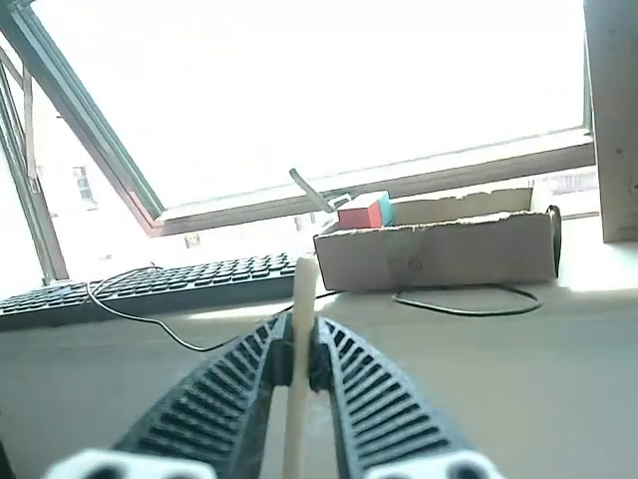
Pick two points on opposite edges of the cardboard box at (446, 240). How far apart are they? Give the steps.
Real span ≈ 17.5 cm
Opposite edges: (316, 250), (559, 232)
Span in pixels = √((559 - 316)² + (250 - 232)²) = 244 px
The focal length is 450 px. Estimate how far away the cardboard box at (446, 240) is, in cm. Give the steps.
Distance = focal length × real span / span in pixels = 450 × 17.5 / 244 = 32.3 cm
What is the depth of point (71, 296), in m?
0.48
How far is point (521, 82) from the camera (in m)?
0.62
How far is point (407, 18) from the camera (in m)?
0.59
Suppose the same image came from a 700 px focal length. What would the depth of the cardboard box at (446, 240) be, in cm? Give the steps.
Distance = focal length × real span / span in pixels = 700 × 17.5 / 244 = 50.2 cm
